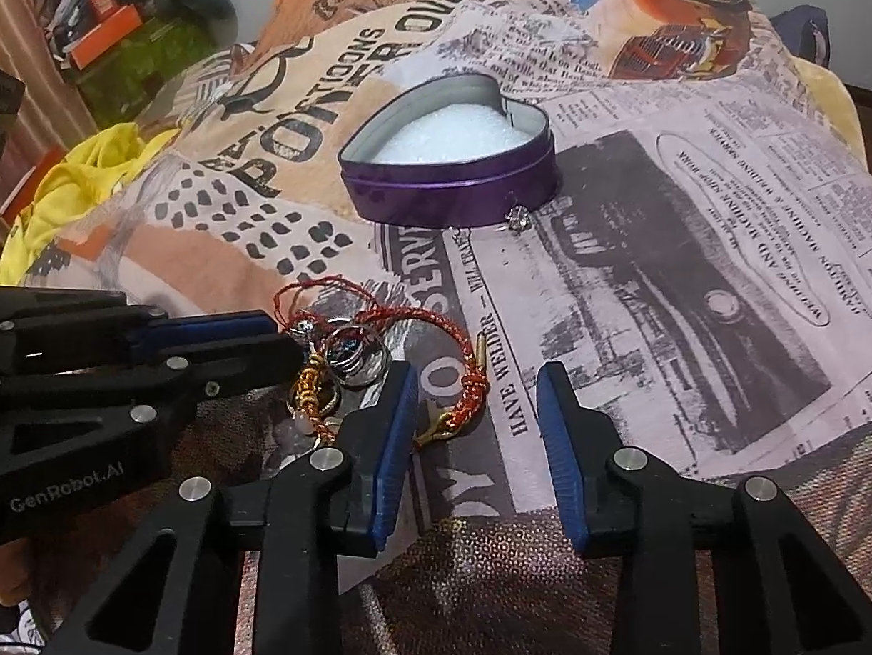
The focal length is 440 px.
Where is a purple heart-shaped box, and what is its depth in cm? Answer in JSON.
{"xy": [475, 193], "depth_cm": 18.6}
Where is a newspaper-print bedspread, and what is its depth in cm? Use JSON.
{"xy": [725, 283], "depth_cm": 14.8}
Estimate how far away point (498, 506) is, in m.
0.111
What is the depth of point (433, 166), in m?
0.180
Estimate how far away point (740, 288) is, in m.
0.145
